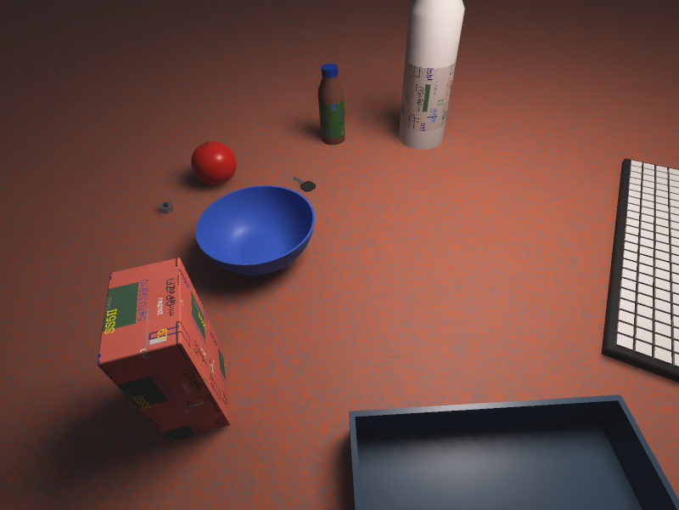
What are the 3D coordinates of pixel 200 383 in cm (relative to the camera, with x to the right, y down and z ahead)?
(-12.4, 11.5, 35.9)

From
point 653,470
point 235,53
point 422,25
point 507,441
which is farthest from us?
point 235,53

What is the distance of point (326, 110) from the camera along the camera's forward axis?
0.758 m

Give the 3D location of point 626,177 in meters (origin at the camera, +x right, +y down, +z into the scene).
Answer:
(0.486, -0.132, 0.681)

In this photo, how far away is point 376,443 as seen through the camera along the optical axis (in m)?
0.410

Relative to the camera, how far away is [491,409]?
0.387 m

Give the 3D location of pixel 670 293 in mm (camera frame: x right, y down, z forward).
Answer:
(418, 49, 508)

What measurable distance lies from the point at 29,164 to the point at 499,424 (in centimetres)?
94.1

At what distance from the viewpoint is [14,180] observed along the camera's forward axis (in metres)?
0.763

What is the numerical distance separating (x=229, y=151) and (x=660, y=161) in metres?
0.778

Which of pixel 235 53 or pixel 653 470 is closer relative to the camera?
pixel 653 470

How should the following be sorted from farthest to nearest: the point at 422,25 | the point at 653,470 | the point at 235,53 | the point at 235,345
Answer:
the point at 235,53 → the point at 422,25 → the point at 235,345 → the point at 653,470

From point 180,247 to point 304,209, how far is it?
0.202 metres

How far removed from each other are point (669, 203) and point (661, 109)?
0.371 m

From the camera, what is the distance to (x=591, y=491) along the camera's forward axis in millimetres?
374

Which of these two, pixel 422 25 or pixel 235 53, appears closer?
pixel 422 25

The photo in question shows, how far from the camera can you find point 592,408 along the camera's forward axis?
39.7 cm

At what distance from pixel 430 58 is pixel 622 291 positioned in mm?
452

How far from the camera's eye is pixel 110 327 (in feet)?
1.060

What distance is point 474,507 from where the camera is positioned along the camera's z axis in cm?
36.8

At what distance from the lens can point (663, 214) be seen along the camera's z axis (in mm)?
610

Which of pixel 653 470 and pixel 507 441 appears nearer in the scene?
pixel 653 470

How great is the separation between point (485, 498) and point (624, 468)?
138 mm
